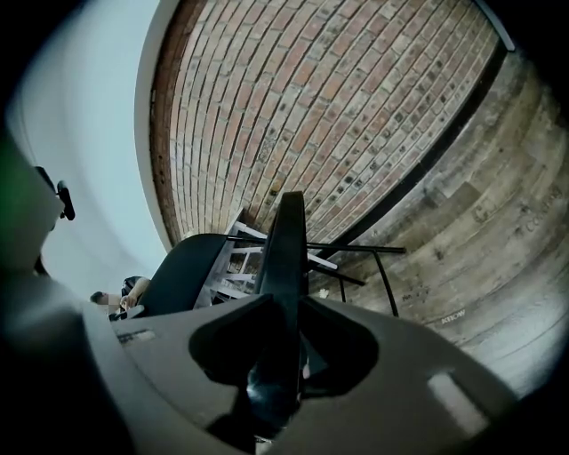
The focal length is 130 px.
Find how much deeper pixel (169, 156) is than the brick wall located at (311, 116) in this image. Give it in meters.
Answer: 0.152
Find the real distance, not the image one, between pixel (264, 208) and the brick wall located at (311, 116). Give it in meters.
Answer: 0.528
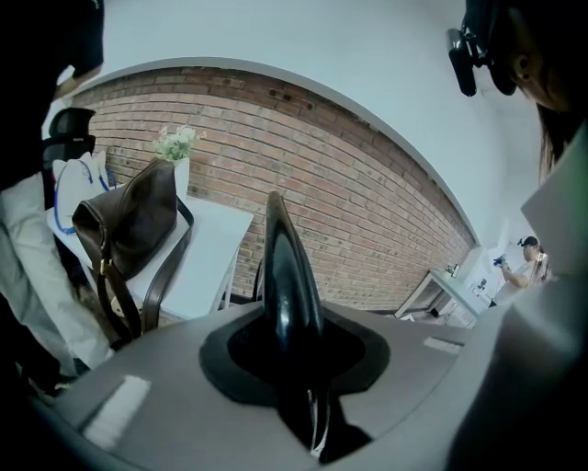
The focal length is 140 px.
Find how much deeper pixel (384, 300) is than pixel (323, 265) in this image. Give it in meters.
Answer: 0.328
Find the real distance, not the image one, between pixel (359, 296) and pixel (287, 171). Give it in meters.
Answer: 1.203
